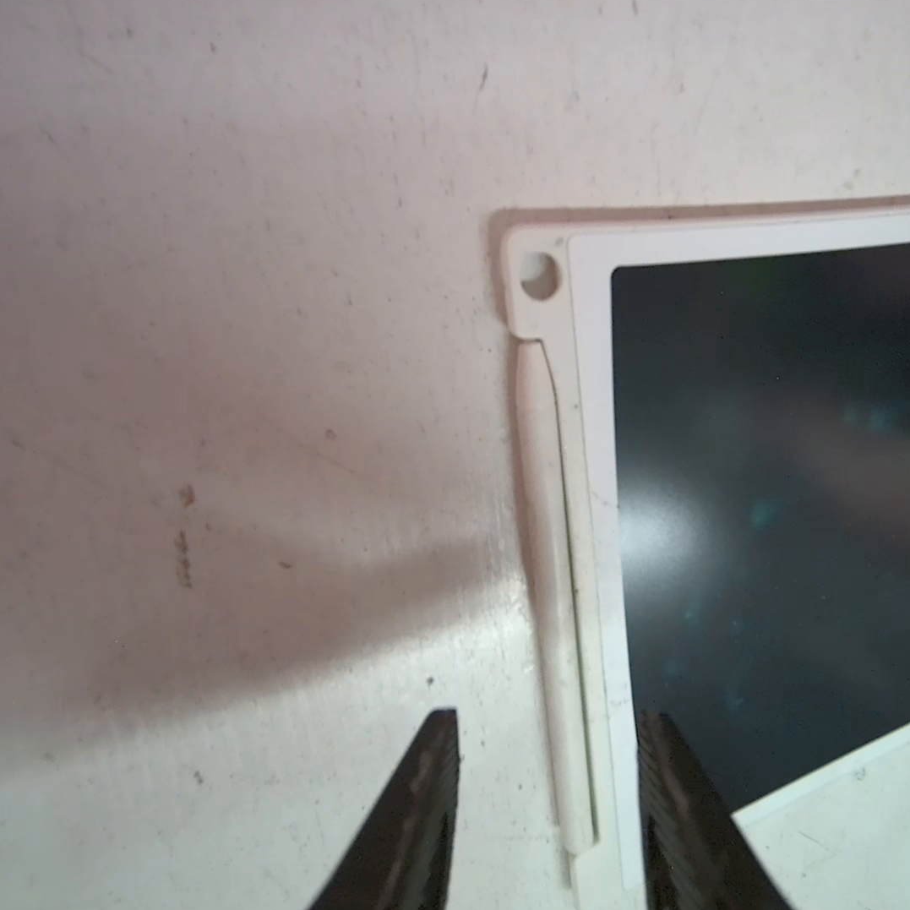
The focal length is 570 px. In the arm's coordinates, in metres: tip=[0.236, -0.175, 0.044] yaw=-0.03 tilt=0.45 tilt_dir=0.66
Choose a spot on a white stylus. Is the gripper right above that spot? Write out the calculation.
White stylus: pixel (546, 541)
Spot straight below the gripper: (488, 641)
Gap right in the picture ≈ 0.013 m
Gap up in the picture ≈ 0.020 m
Picture right, in the arm's axes = (cos(yaw), sin(yaw)) = (cos(-0.03), sin(-0.03)) = (1.000, -0.030)
Picture up, in the arm's axes = (-sin(yaw), cos(yaw)) = (0.030, 1.000)
Move = gap right × picture right + gap up × picture up = 0.013 × (1.000, -0.030) + 0.020 × (0.030, 1.000) = (0.014, 0.020) m
New position = tip + move = (0.236, -0.175) + (0.014, 0.020) = (0.250, -0.155) m
Distance to move = √(0.014² + 0.020²) = 0.024 m
Lined up (within 0.02 m)? 0.024 ≥ 0.02, so no
